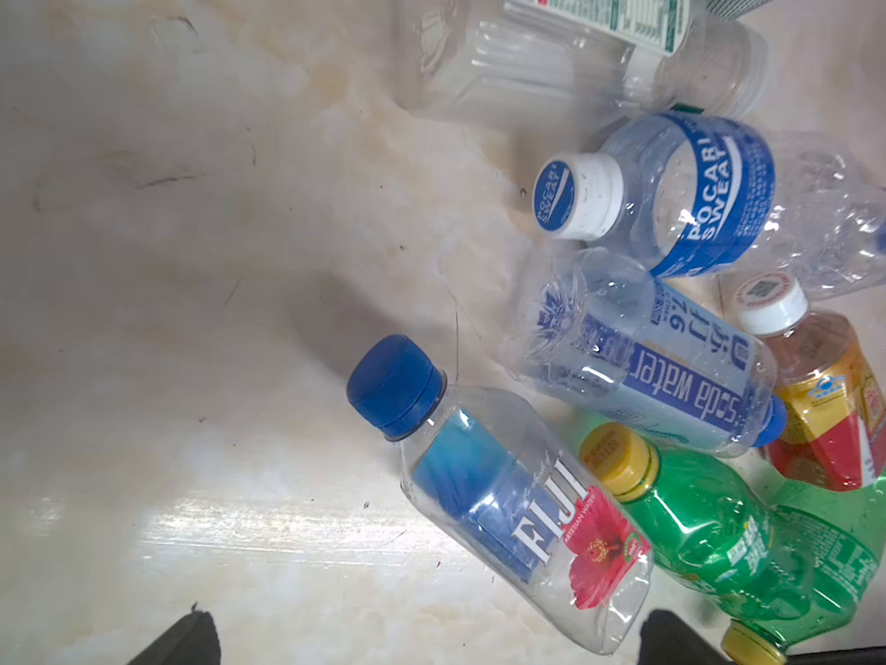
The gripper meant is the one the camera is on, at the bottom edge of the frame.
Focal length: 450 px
If I wanted my jaws lined up with the Fiji bottle at (511, 516), how far would I slide sideways in mm? Tell me briefly.
=> 33 millimeters to the right.
By how much should the gripper move forward to bring its tips level with the Fiji bottle at (511, 516) in mm? Tell me briefly.
=> 62 millimeters forward.
